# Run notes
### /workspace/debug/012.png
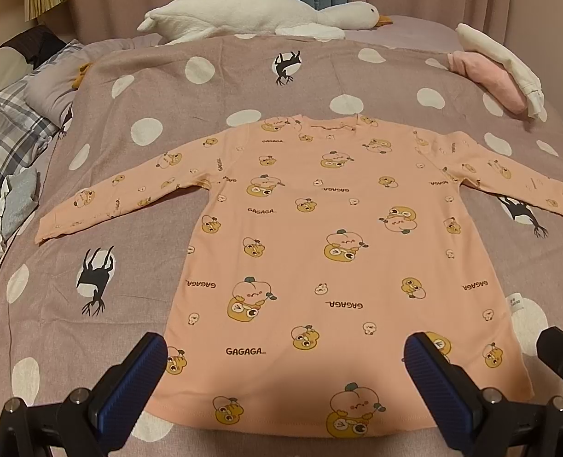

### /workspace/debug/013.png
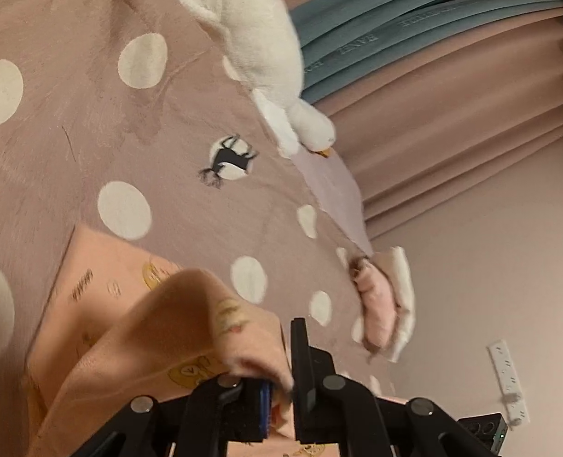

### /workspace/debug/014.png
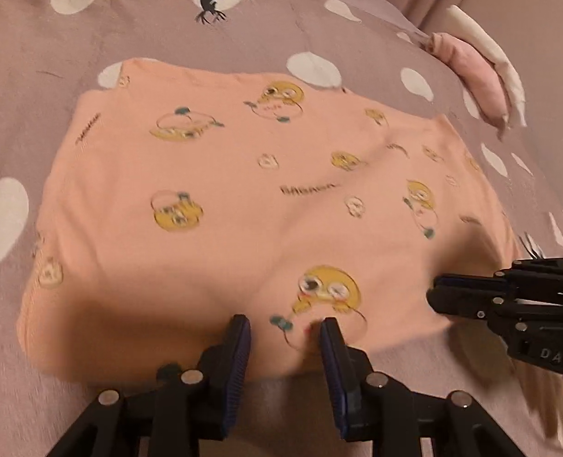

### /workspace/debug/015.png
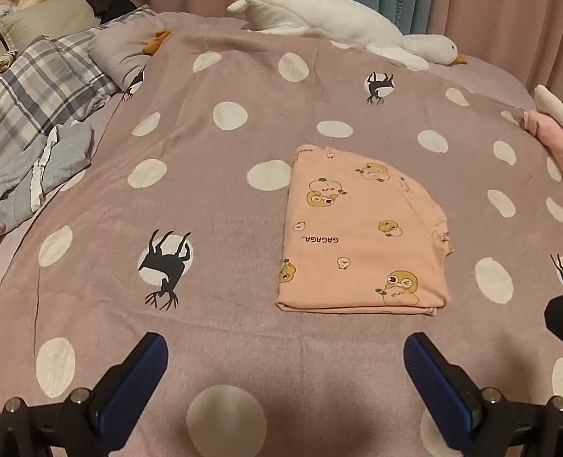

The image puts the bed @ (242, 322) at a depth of 9.8in.
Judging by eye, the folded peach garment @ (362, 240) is 11.3in from the camera.
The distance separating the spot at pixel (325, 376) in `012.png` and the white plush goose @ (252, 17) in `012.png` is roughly 31.4in.
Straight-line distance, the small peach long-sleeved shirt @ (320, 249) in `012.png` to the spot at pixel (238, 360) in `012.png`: 5.5in.
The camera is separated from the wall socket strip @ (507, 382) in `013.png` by 30.1in.
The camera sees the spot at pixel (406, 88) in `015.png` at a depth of 21.0in.
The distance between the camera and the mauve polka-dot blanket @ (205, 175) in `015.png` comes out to 15.9in.
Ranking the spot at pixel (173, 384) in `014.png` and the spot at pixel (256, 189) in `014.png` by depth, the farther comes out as the spot at pixel (256, 189) in `014.png`.
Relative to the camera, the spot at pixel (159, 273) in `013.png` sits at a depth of 10.2in.
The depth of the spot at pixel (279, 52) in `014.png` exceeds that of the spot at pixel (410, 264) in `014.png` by 5.0in.
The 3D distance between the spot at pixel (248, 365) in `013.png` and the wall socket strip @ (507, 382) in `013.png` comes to 51.9in.
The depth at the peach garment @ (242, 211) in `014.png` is 5.7in.
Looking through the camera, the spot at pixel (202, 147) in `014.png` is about 6.5in away.
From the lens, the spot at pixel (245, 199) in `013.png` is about 16.3in away.
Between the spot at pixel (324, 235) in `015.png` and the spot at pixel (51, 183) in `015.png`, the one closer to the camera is the spot at pixel (324, 235) in `015.png`.
